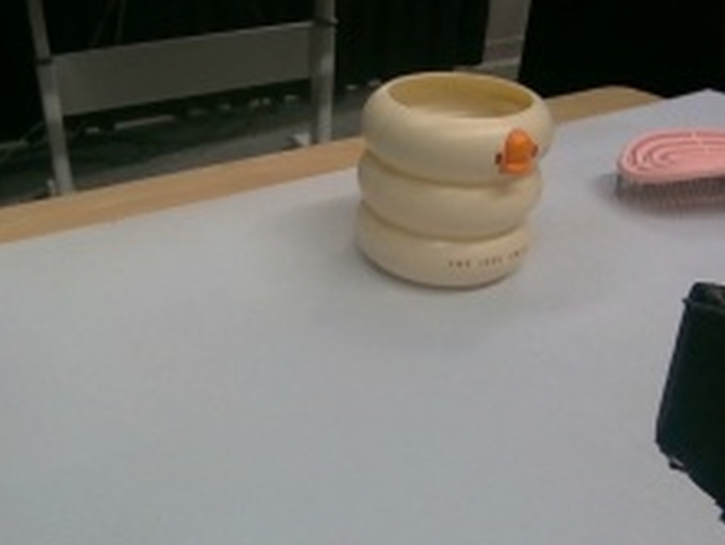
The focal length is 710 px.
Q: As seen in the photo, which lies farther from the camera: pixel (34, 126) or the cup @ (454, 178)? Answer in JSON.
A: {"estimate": "pixel (34, 126)"}
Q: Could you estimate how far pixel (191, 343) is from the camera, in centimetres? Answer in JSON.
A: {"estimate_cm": 35.7}
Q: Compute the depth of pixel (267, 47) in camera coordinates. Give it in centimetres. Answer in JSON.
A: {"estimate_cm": 190.2}
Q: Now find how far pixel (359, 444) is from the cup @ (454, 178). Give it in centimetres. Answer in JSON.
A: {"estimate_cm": 14.8}
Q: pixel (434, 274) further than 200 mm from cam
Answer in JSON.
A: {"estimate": true}
